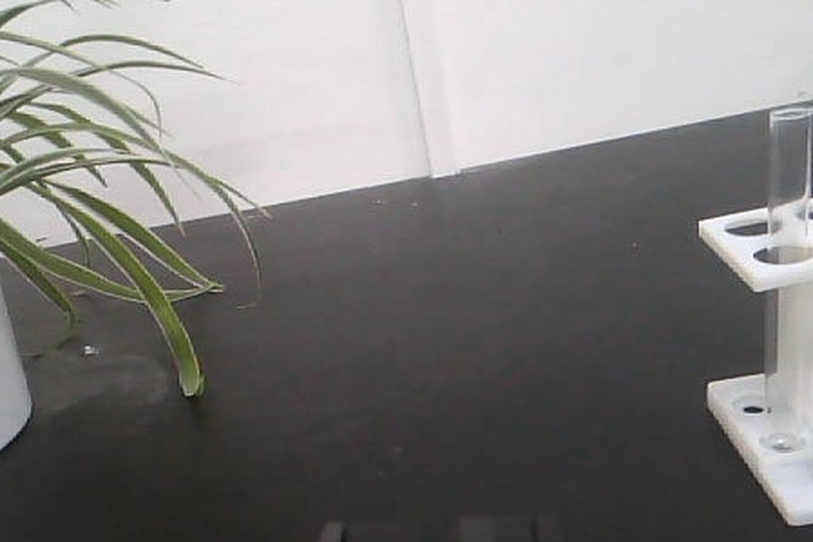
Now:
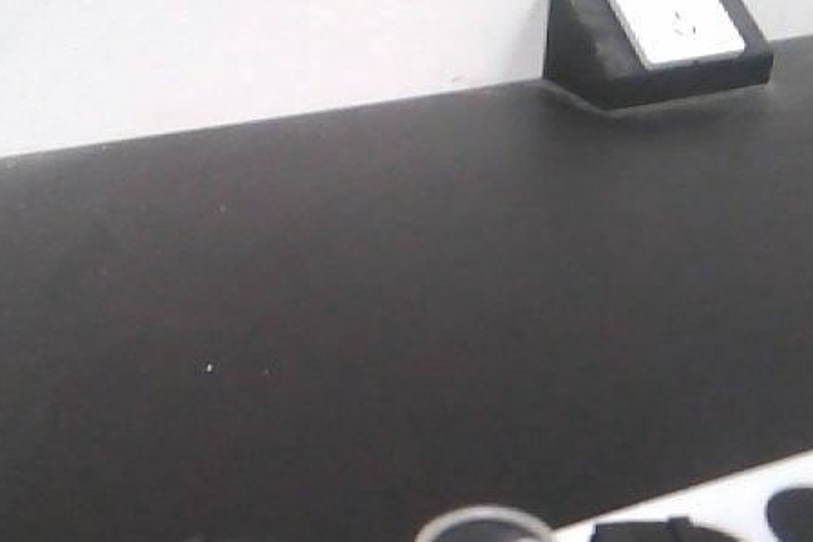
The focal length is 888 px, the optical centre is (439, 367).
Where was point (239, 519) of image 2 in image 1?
[661, 298]
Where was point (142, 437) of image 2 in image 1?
[601, 272]
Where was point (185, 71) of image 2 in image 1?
[603, 101]
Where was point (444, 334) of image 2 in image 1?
hidden
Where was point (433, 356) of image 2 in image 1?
hidden
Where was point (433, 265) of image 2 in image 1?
hidden
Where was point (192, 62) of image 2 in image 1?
[608, 94]
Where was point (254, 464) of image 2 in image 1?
[667, 280]
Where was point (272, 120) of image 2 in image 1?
[659, 131]
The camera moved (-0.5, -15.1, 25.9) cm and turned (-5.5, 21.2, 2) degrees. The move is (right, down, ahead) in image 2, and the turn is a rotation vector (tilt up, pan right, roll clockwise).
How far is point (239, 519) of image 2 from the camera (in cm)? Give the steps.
Match in image 1: (661, 298)
Lens distortion: small
Without the rotation = (661, 298) rotated by (5.5, -21.2, -2) degrees = (324, 211)
Parallax in y = 211 - 519 = -308 px
Pixels from centre = 211 - 367 = -156 px
Depth = (focal length * move down - pixels from centre * move ahead) / parallax = (888 * (-15.1) - (-156) * 25.9) / (-308) = (-13408.8 - (-4040.4)) / (-308) = -9368.4 / (-308) = 30.4 cm
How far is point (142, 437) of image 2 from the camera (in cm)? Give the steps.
Match in image 1: (601, 272)
Lens distortion: small
Without the rotation = (601, 272) rotated by (5.5, -21.2, -2) degrees = (263, 183)
Parallax in y = 183 - 437 = -254 px
Pixels from centre = 183 - 367 = -184 px
Depth = (focal length * move down - pixels from centre * move ahead) / parallax = (888 * (-15.1) - (-184) * 25.9) / (-254) = (-13408.8 - (-4765.6)) / (-254) = -8643.2 / (-254) = 34.0 cm
